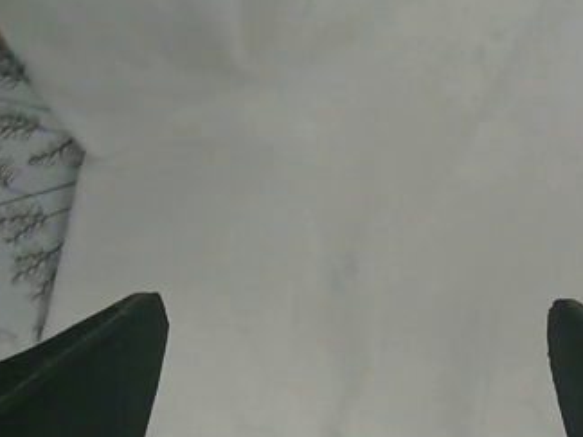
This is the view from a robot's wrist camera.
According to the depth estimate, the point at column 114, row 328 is 125 millimetres from the camera.
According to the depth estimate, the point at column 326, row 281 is 281 millimetres from the camera.
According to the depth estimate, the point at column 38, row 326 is 246 millimetres from the camera.
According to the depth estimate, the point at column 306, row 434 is 306 millimetres from the camera.
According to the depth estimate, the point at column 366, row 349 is 301 millimetres from the camera.
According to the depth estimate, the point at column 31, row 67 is 216 millimetres from the camera.
